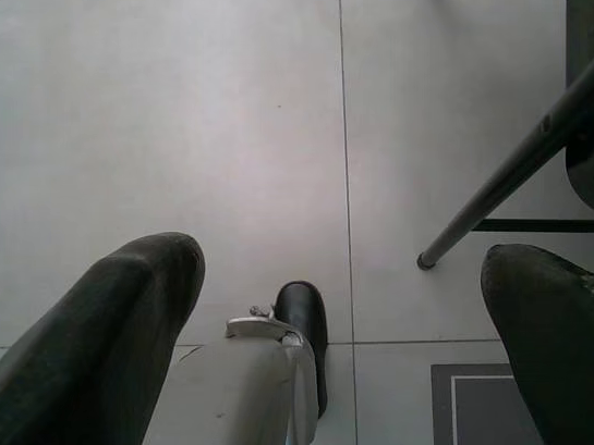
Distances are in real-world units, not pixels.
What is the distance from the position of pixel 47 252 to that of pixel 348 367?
47.9cm

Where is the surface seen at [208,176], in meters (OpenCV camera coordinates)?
(-0.129, -0.067, 0.651)

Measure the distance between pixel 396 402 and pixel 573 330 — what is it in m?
0.599

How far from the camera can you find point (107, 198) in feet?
2.177

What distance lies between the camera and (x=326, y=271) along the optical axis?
63.3 centimetres

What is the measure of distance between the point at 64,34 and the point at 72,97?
3.79 inches

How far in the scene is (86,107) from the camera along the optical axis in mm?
666

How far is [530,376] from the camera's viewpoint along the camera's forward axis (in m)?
0.084

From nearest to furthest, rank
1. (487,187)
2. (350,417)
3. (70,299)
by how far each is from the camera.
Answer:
(70,299) → (487,187) → (350,417)

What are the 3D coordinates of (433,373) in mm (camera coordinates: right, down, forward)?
(190, 211, 608)

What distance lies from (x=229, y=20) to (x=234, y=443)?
612 mm

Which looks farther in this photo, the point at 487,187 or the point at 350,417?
the point at 350,417

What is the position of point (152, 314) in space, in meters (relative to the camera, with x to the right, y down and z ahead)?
(-0.025, 0.016, 0.076)

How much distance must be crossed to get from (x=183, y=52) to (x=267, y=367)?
54.7 centimetres

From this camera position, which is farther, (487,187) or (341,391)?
(341,391)

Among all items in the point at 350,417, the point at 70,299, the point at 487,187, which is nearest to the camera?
the point at 70,299

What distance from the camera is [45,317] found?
0.065 m

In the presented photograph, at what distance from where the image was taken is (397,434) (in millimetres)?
611

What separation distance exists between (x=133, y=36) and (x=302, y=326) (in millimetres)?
492

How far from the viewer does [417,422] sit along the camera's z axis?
608mm

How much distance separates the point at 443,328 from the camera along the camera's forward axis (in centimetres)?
61.2

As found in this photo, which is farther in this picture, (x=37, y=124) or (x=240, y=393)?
(x=37, y=124)

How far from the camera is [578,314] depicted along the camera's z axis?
2.69 inches
